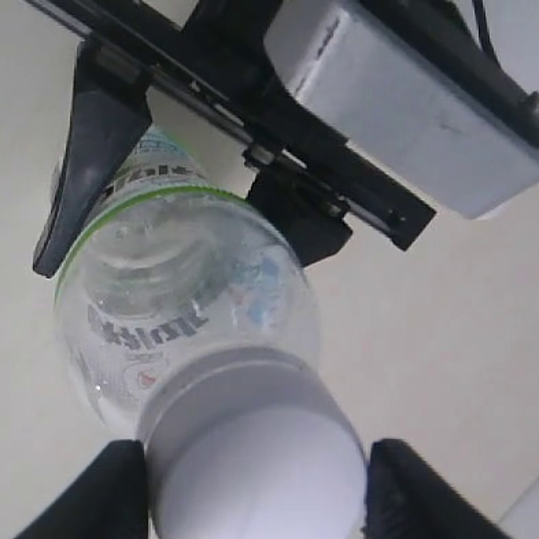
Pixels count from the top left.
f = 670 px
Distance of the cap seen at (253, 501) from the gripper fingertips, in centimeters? Around 1.3 centimeters, I'd say.
